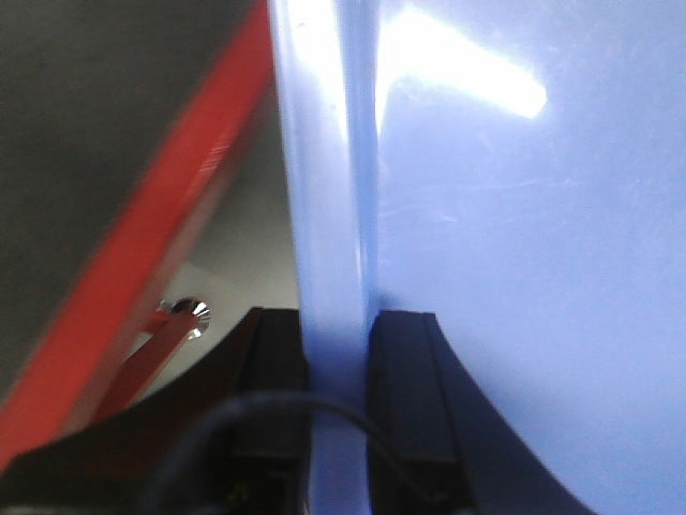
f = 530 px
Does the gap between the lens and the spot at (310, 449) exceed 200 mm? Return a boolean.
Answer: False
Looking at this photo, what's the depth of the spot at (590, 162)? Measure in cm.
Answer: 12.8
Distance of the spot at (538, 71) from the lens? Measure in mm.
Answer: 122
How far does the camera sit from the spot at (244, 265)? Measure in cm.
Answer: 122.3
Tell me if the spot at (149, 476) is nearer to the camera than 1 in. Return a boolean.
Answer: False
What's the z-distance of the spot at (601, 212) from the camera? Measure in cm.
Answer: 13.1
